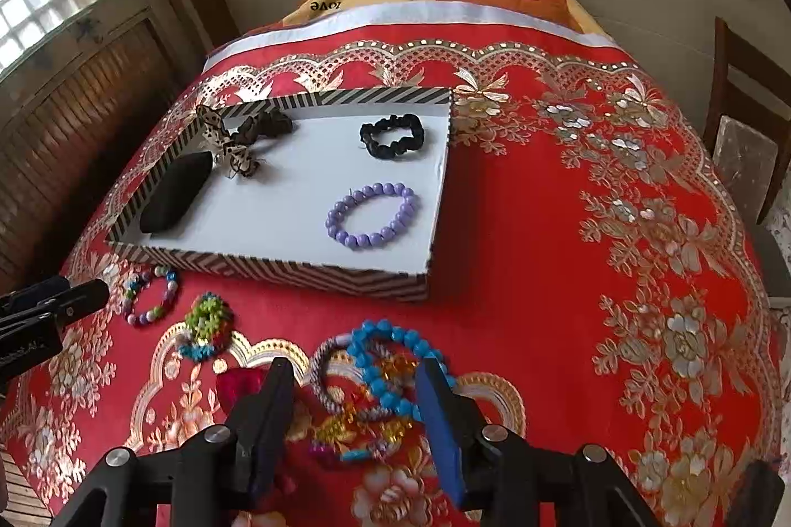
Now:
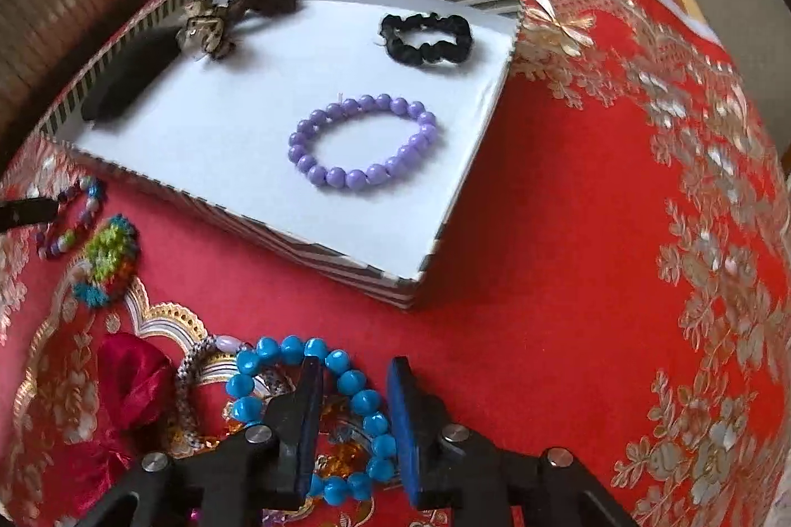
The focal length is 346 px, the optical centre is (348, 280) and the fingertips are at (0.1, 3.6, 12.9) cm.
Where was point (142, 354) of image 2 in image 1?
[258, 378]
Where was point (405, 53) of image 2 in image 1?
[382, 151]
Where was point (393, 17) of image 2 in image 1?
[367, 125]
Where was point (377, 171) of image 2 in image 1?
[387, 231]
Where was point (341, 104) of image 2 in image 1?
[352, 195]
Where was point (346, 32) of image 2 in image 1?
[337, 142]
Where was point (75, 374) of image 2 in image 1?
[187, 413]
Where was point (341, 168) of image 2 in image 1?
[364, 234]
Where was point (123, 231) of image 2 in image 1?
[218, 300]
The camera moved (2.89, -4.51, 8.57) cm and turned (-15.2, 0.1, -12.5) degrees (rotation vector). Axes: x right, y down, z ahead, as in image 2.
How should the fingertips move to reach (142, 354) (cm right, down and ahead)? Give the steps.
Match in image 1: (258, 378)
Lens distortion: too large to triangulate
Depth by eye ≈ 13.6 cm
Right of the camera ≈ -9.5 cm
Down from the camera ≈ 3.4 cm
Offset = (right, down, depth) - fingertips = (-9.5, 3.4, 13.6) - (0.1, 3.6, 12.9) = (-9.6, -0.2, 0.7) cm
Between the fingers? no
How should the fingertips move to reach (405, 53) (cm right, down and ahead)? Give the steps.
Match in image 1: (382, 151)
Lens distortion: too large to triangulate
Depth by eye ≈ 17.6 cm
Right of the camera ≈ 3.5 cm
Down from the camera ≈ -13.8 cm
Offset = (right, down, depth) - fingertips = (3.5, -13.8, 17.6) - (0.1, 3.6, 12.9) = (3.4, -17.4, 4.7) cm
Between the fingers? no
